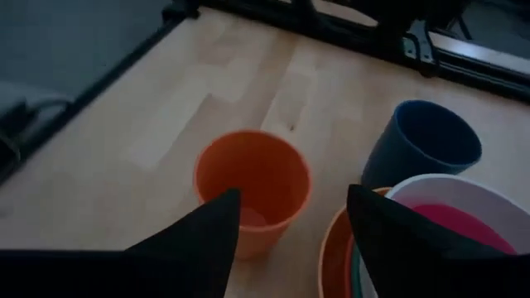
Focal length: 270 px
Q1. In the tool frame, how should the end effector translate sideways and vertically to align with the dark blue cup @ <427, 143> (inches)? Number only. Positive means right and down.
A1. 6.0, 1.3

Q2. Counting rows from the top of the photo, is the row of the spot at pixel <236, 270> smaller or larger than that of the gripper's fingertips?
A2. larger

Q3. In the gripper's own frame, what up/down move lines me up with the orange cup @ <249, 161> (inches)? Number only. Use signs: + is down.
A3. 1.3

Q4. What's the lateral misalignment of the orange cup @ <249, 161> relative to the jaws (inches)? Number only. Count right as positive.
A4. -1.0

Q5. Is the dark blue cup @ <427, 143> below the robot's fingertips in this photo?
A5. no

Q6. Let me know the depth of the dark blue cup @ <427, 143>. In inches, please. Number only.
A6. 10.7

